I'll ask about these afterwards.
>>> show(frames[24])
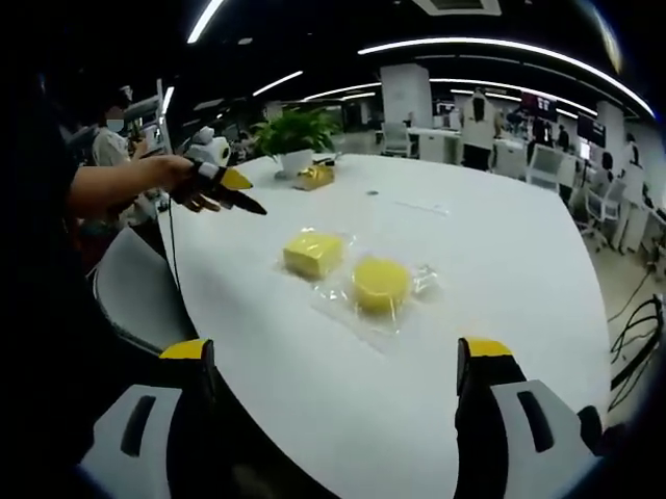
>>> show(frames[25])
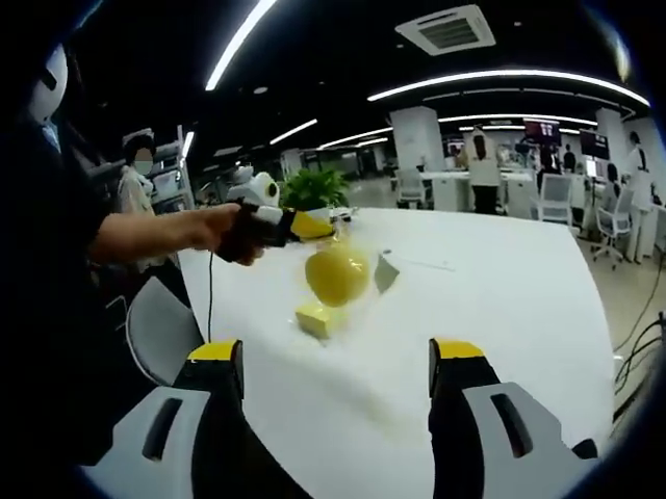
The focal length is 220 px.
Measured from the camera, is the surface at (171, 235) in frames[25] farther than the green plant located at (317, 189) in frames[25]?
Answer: No.
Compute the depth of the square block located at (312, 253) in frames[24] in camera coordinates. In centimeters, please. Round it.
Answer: 36
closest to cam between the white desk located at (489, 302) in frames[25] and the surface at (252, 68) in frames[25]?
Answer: white desk located at (489, 302) in frames[25]
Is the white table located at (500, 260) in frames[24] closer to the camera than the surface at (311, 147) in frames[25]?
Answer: Yes.
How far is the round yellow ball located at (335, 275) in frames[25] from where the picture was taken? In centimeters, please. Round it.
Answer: 23
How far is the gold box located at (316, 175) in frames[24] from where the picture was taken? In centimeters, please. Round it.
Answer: 77
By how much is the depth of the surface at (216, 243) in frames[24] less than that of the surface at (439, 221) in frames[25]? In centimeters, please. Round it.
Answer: 39
